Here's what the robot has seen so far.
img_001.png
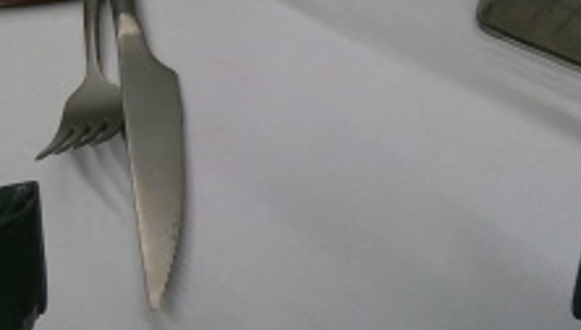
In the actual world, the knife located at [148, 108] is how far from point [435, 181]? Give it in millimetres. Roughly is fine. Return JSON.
{"value_mm": 99}
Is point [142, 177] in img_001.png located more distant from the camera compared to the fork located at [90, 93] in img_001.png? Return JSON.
{"value": false}
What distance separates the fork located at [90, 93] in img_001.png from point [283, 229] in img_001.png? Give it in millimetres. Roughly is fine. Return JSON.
{"value_mm": 93}
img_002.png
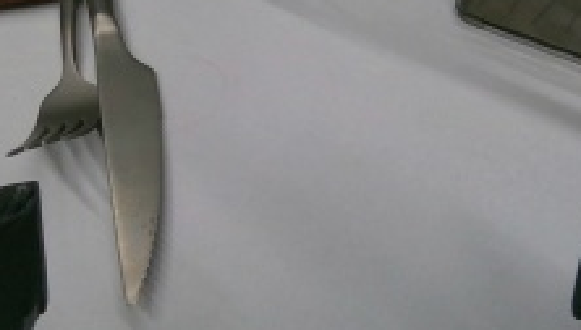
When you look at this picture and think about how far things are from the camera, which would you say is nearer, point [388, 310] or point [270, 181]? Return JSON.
{"value": "point [388, 310]"}
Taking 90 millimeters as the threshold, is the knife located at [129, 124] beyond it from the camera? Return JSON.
{"value": true}
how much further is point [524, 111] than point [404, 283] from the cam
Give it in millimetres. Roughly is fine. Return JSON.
{"value_mm": 36}
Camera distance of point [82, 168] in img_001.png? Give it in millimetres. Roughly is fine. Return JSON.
{"value_mm": 185}
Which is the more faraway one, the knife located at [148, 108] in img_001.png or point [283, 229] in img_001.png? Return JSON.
{"value": "knife located at [148, 108] in img_001.png"}
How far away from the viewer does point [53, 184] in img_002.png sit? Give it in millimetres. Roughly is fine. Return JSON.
{"value_mm": 175}
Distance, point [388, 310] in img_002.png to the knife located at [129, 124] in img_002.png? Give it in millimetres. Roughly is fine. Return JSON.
{"value_mm": 101}
